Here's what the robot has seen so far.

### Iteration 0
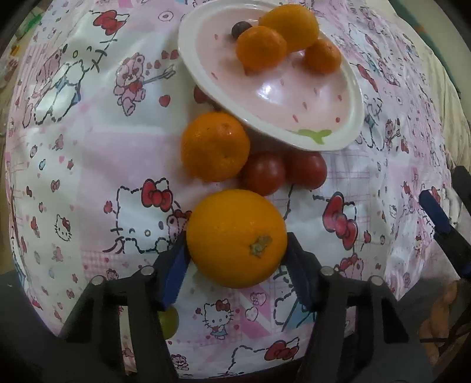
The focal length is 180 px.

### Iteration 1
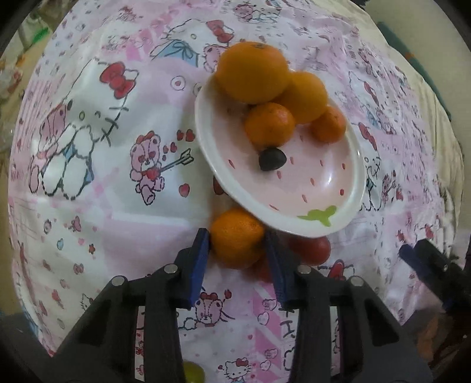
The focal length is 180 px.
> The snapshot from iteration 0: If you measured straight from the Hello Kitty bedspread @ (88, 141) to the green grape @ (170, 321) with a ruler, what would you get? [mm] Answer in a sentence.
Between the Hello Kitty bedspread @ (88, 141) and the green grape @ (170, 321), the distance is 136 mm.
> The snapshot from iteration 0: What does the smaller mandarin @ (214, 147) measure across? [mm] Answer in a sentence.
To grasp the smaller mandarin @ (214, 147), the gripper must open about 42 mm.
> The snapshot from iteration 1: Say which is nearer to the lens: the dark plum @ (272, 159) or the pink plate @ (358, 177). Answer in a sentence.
Of the dark plum @ (272, 159) and the pink plate @ (358, 177), the shallower in depth is the dark plum.
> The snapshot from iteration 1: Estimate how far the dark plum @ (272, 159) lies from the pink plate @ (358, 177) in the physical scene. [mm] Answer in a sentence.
The vector from the pink plate @ (358, 177) to the dark plum @ (272, 159) has a length of 115 mm.
